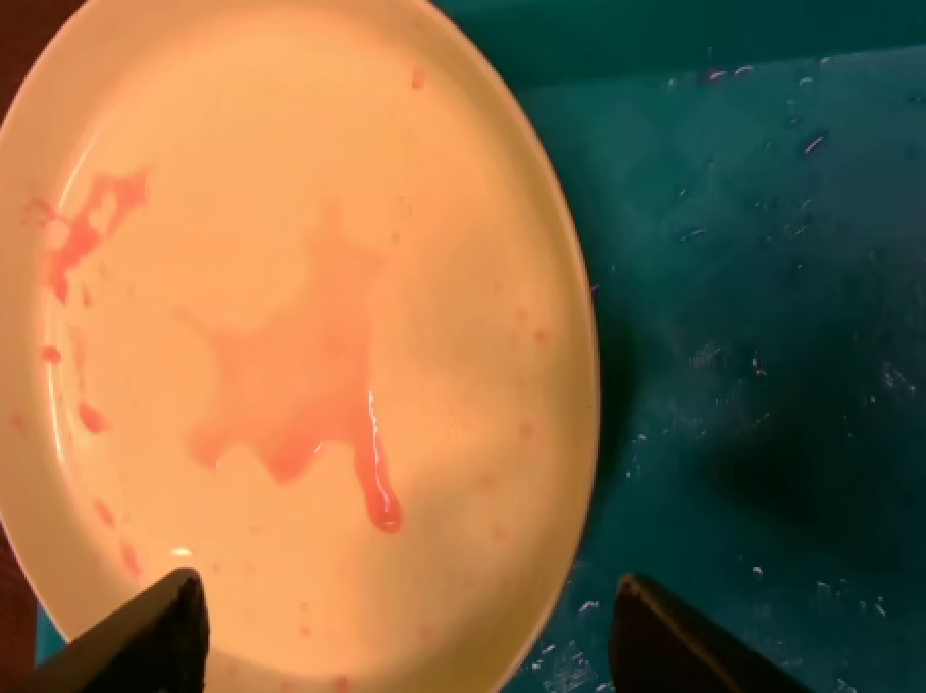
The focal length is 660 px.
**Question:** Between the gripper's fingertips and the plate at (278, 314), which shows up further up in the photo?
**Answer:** the plate at (278, 314)

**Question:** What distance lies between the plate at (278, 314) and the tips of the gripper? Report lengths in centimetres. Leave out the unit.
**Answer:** 9

